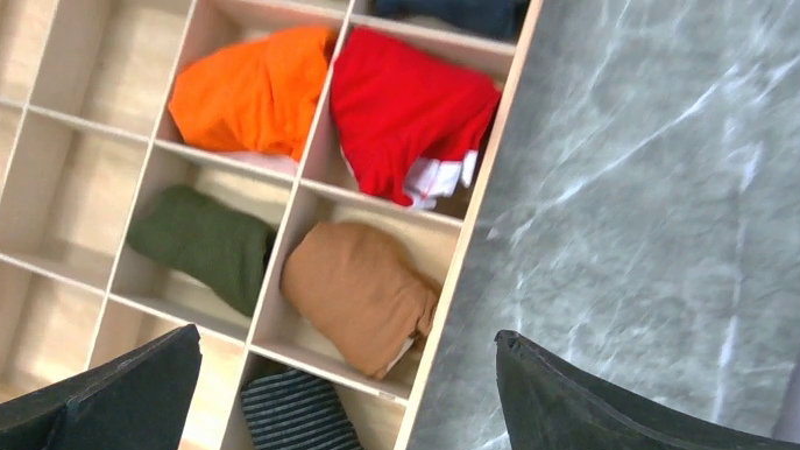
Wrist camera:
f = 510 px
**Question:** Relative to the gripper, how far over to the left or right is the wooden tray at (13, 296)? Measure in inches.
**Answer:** Left: 11 in.

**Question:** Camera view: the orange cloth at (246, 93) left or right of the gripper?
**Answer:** Left.

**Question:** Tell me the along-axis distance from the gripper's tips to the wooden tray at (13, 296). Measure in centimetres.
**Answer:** 16 cm.

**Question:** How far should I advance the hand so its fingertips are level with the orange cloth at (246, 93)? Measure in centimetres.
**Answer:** 22 cm.

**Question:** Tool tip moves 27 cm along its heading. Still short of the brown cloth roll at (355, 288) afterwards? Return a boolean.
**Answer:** False

